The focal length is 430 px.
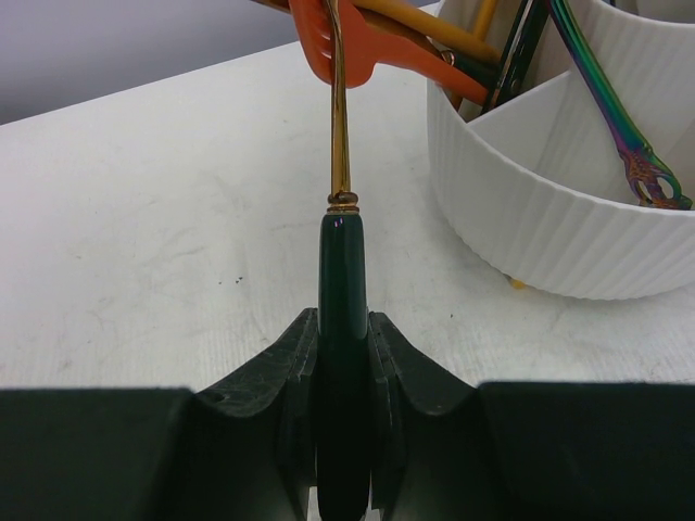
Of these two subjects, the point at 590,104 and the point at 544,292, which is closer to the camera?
the point at 590,104

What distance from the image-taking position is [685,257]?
0.444 feet

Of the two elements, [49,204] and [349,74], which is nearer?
[349,74]

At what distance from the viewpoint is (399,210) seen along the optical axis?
24.1cm

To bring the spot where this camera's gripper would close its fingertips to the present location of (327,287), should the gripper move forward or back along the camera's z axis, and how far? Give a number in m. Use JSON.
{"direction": "back", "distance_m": 0.050}

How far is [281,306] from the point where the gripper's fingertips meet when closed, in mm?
84

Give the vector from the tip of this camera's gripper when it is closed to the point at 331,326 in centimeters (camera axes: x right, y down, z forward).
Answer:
(0.0, -0.3, -5.1)

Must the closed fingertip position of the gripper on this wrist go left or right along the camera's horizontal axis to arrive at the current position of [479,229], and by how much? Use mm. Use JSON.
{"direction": "right", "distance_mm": 57}

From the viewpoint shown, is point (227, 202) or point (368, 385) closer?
point (368, 385)

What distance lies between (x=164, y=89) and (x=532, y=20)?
269 millimetres

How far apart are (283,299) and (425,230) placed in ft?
0.278

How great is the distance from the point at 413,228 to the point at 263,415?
0.202m

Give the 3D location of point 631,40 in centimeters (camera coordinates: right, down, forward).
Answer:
(8.2, -6.3, 12.2)

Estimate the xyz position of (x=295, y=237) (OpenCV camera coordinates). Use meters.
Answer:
(-0.028, -0.013, 0.245)

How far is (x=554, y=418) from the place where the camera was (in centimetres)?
3.0

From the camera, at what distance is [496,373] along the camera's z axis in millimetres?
195

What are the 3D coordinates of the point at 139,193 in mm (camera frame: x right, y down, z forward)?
(-135, -43, 279)

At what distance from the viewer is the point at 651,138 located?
150 millimetres

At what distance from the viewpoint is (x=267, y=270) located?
238 millimetres

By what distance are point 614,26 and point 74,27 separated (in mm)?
354

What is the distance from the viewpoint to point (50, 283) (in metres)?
0.259

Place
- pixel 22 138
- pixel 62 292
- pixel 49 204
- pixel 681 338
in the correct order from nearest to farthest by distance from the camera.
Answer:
pixel 681 338 → pixel 62 292 → pixel 49 204 → pixel 22 138

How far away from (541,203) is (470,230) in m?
0.048

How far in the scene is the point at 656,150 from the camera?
154 millimetres

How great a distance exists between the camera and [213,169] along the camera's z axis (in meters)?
0.277

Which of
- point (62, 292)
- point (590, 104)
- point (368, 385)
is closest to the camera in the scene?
point (368, 385)

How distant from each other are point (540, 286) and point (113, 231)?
0.247 metres
